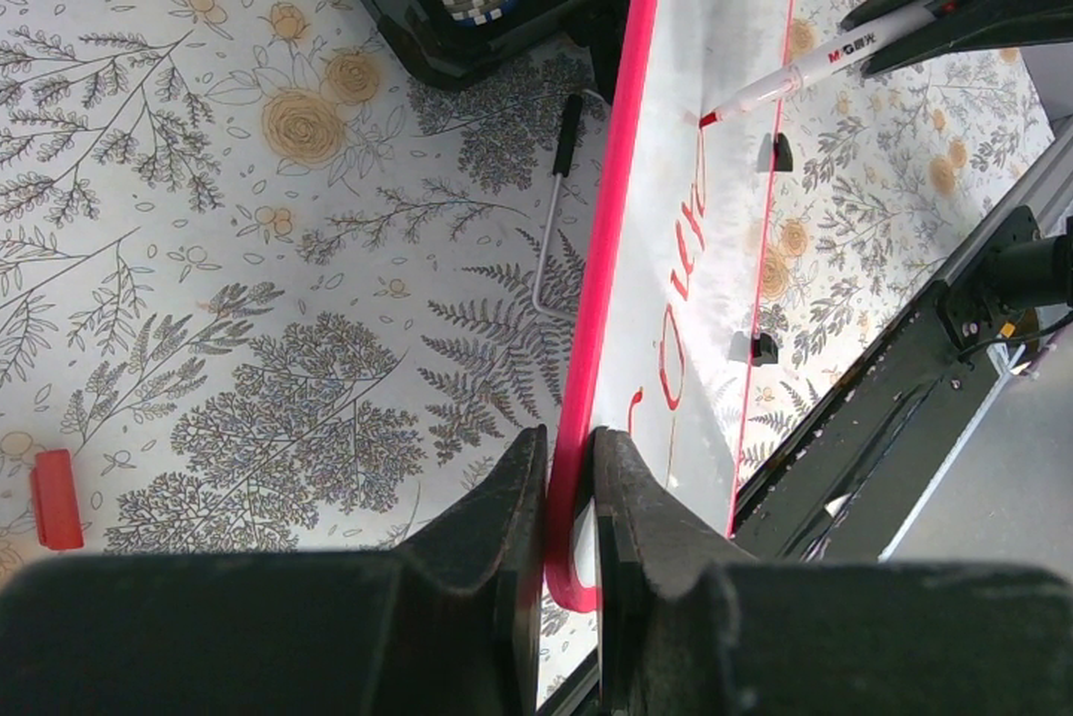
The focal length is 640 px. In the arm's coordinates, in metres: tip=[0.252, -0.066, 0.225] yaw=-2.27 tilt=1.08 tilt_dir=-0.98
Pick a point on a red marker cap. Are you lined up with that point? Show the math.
Red marker cap: pixel (55, 506)
Where the gripper would land, going straight down: (389, 449)
Offset right in the picture ≈ -0.137 m
Offset up in the picture ≈ -0.025 m
Picture right, in the arm's axes = (cos(yaw), sin(yaw)) = (cos(-2.27), sin(-2.27)) = (-0.644, -0.765)
Picture up, in the arm's axes = (-sin(yaw), cos(yaw)) = (0.765, -0.644)
Move = offset right * picture right + offset up * picture up = -0.137 * (-0.644, -0.765) + (-0.025) * (0.765, -0.644) = (0.069, 0.121) m
Target = tip + move = (0.252, -0.066) + (0.069, 0.121) = (0.321, 0.055) m
Distance to move = sqrt(0.069^2 + 0.121^2) = 0.139 m
Lined up (within 0.02 m)? 0.139 >= 0.02, so no
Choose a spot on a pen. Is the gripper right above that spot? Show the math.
Pen: pixel (866, 38)
Where the gripper would land, going straight down: (389, 449)
Offset right in the picture ≈ 0.097 m
Offset up in the picture ≈ 0.130 m
Picture right, in the arm's axes = (cos(yaw), sin(yaw)) = (cos(-2.27), sin(-2.27)) = (-0.644, -0.765)
Picture up, in the arm's axes = (-sin(yaw), cos(yaw)) = (0.765, -0.644)
Move = offset right * picture right + offset up * picture up = 0.097 * (-0.644, -0.765) + 0.130 * (0.765, -0.644) = (0.037, -0.158) m
Target = tip + move = (0.252, -0.066) + (0.037, -0.158) = (0.289, -0.224) m
Distance to move = sqrt(0.037^2 + (-0.158)^2) = 0.162 m
Lined up (within 0.02 m)? 0.162 >= 0.02, so no
